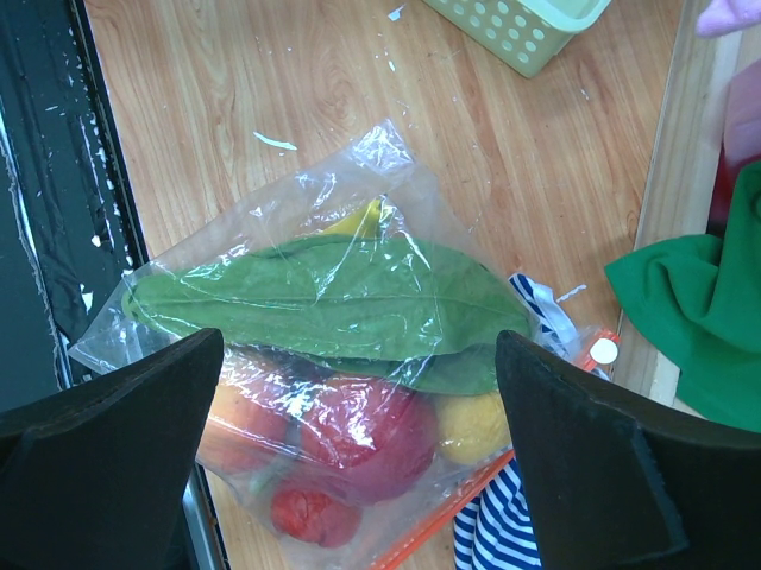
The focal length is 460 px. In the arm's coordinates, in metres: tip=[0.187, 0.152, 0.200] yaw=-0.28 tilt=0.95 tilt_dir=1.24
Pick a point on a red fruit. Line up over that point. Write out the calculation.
Red fruit: pixel (307, 515)
Going straight down, the gripper lands at: (351, 333)
Error right in the image ≈ -0.024 m
Error up in the image ≈ -0.109 m
Image right, in the arm's axes = (cos(yaw), sin(yaw)) = (cos(-0.28), sin(-0.28)) = (0.961, -0.276)
Image up, in the arm's axes = (-sin(yaw), cos(yaw)) = (0.276, 0.961)
Move = error right * image right + error up * image up = -0.024 * (0.961, -0.276) + (-0.109) * (0.276, 0.961) = (-0.053, -0.098) m
Target = tip + move = (0.187, 0.152) + (-0.053, -0.098) = (0.134, 0.054) m
Length of the move = sqrt((-0.053)^2 + (-0.098)^2) = 0.111 m
Lined up to begin with (within 0.02 m)? 0.111 >= 0.02, so no
